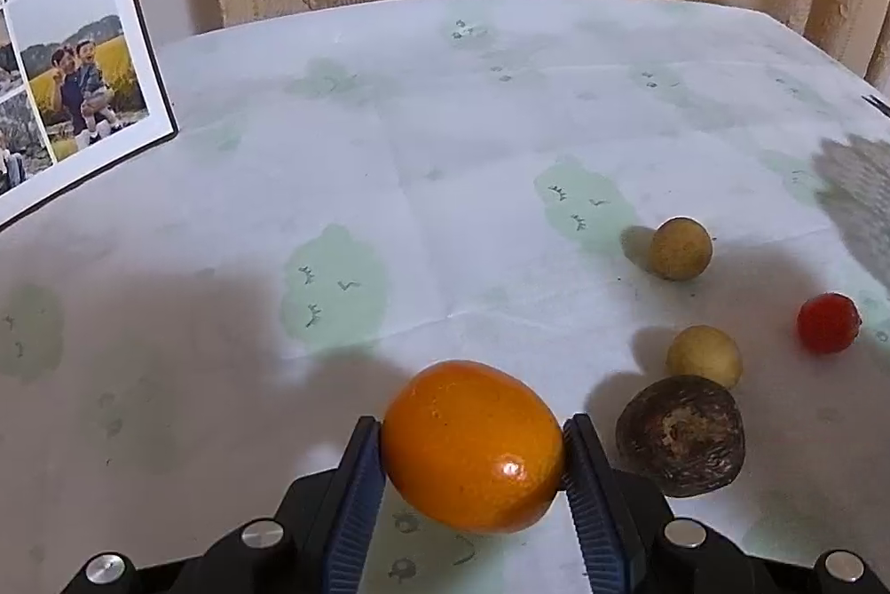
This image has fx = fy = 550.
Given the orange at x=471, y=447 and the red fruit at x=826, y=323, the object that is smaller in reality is the red fruit.
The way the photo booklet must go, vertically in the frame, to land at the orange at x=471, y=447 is down.
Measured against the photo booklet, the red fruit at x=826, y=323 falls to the right in the image.
